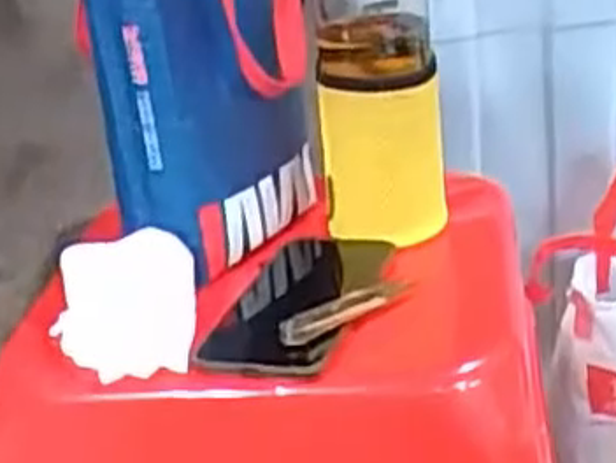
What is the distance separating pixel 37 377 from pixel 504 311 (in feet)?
0.853

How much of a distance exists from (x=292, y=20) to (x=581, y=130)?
50.0 centimetres

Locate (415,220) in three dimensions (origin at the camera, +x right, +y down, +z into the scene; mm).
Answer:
(68, -7, 717)

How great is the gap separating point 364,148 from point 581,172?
51.9 centimetres

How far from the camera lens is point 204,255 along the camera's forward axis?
713 mm

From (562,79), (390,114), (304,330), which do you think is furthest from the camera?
(562,79)

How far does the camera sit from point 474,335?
613 millimetres

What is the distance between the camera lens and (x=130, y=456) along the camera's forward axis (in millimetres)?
619

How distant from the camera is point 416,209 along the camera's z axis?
0.713 meters

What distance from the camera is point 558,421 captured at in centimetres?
102.8

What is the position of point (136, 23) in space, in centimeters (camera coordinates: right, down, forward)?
(-9.7, -11.8, 64.3)

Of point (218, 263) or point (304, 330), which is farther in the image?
point (218, 263)

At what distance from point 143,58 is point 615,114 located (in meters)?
0.621

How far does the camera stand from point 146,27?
647mm

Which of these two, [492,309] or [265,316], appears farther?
[265,316]

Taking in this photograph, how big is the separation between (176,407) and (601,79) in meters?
0.638

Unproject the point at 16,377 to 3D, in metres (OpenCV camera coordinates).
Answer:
(-0.160, 0.080, 0.628)

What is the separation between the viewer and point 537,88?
3.640ft

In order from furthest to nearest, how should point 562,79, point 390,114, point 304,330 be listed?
point 562,79
point 390,114
point 304,330

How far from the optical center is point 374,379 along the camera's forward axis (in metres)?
0.601

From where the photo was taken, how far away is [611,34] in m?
1.054

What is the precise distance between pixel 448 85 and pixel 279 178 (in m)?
0.420
